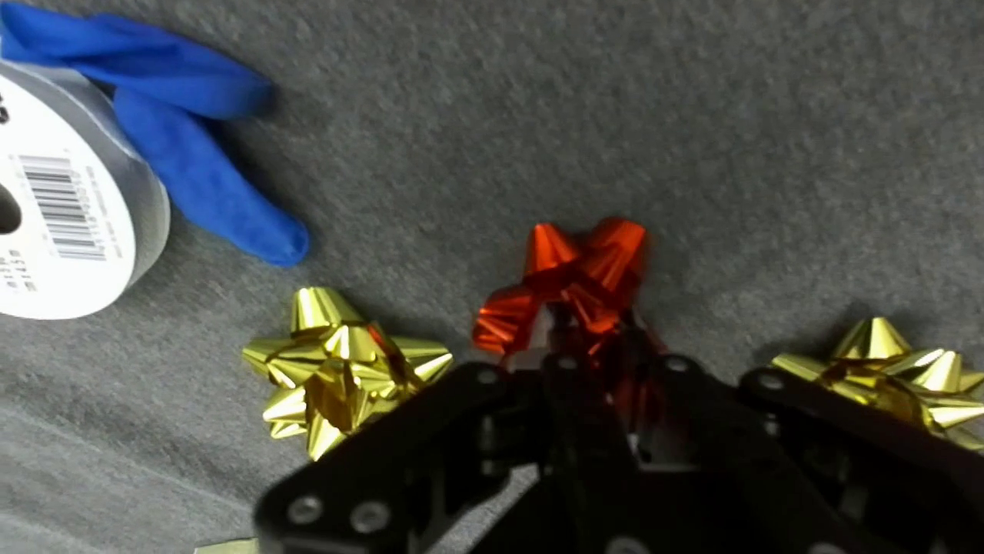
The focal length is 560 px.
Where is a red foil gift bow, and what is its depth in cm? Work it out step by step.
Location: (584, 280)
Endpoints: (526, 264), (617, 325)
Size in pixels = √((617 − 526)² + (325 − 264)²) = 110 px
Actual size ≈ 3.2 cm
Distance from the camera = focal length × actual size / size in pixels = 560 × 3.2 / 110 = 16.3 cm
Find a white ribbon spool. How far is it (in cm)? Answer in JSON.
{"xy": [73, 193], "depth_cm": 15.2}
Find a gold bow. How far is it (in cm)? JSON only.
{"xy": [346, 365], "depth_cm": 17.9}
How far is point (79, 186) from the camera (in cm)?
15.1
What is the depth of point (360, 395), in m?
0.181
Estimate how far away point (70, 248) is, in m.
0.162
